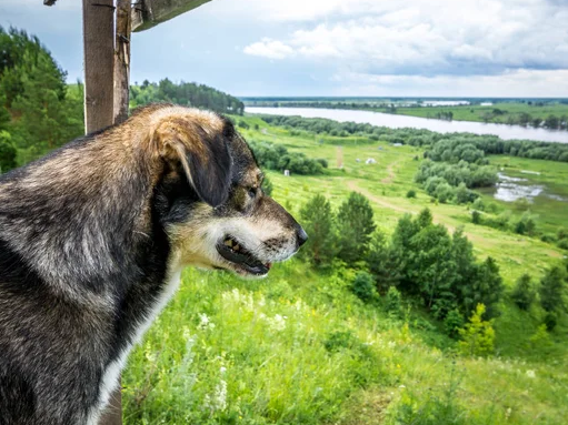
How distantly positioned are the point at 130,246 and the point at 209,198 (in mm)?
536

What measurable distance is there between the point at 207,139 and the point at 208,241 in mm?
730

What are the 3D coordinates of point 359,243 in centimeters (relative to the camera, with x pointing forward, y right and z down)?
(6003, 1044, 430)

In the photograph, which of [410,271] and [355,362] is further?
[410,271]

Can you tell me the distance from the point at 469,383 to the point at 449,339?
4714 centimetres

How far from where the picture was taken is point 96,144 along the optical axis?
2.54m

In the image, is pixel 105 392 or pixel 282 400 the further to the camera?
pixel 282 400

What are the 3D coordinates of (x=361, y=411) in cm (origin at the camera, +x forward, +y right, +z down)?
(550, 99, 252)

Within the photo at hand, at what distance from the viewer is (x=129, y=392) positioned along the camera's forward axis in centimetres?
397

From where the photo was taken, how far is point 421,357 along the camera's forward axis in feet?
32.4

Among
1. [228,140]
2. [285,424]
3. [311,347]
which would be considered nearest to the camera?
[228,140]

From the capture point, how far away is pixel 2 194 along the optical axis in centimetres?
232

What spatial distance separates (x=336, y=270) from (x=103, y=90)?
4951 cm

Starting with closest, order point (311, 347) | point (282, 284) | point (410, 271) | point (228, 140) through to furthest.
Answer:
point (228, 140), point (311, 347), point (282, 284), point (410, 271)

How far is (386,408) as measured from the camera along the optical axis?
563 centimetres

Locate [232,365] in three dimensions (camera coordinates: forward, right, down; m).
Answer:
(4.89, -0.58, 1.73)

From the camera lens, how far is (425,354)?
10.8 m

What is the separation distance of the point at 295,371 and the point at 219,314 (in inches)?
61.3

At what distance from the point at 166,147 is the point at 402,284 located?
6334 centimetres

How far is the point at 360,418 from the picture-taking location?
17.4 feet

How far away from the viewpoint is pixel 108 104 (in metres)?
3.28

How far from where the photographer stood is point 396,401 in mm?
5773
